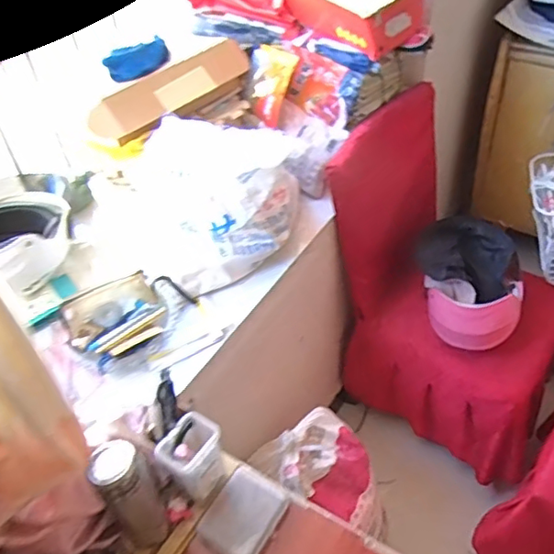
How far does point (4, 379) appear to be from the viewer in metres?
0.51

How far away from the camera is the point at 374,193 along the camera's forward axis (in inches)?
52.44

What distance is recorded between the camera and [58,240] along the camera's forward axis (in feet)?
3.79

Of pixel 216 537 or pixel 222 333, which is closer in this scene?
pixel 216 537

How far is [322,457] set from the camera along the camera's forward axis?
3.685 feet

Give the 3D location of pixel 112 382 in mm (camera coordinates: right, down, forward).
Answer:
(-291, 185, 1009)

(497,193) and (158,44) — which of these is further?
(497,193)

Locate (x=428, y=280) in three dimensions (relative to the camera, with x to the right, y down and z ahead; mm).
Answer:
(378, 8, 1423)

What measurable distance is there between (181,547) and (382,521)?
27.94 inches

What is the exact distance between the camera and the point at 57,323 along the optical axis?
106.6cm

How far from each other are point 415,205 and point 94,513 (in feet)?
3.46

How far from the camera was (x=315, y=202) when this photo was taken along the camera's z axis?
1.33 metres

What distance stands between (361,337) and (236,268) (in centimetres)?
55.6

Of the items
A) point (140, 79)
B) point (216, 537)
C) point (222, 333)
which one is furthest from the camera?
point (140, 79)

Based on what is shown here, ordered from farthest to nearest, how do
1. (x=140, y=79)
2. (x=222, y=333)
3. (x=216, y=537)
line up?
(x=140, y=79) → (x=222, y=333) → (x=216, y=537)

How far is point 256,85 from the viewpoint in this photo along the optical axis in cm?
146.3

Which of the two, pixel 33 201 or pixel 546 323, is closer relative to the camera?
pixel 33 201

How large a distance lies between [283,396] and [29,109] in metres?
0.92

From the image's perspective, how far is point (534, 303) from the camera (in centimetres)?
145.6

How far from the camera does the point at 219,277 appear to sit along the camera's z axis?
1125 millimetres

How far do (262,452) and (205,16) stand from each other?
43.04 inches

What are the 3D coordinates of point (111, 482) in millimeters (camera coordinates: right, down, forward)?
(-202, 251, 696)

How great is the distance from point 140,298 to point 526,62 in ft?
4.47
